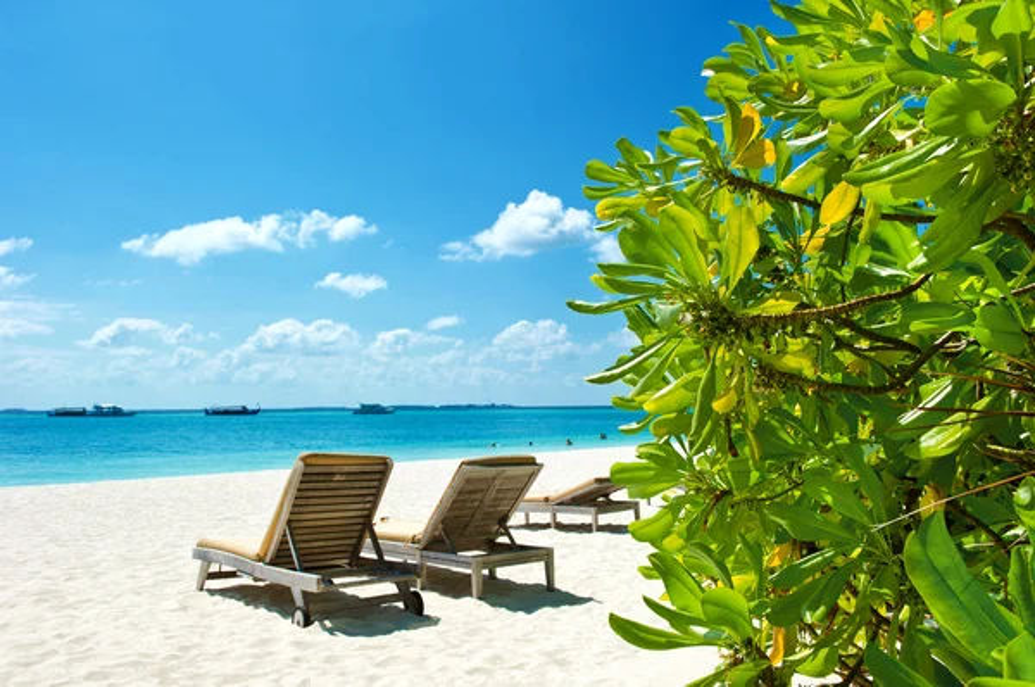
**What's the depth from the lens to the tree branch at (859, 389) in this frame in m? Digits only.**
2.32

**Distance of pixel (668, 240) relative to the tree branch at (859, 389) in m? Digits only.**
0.53

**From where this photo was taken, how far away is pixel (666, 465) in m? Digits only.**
2.44

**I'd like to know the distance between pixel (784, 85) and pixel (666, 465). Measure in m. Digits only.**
0.89

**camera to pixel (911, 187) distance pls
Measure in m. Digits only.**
2.13

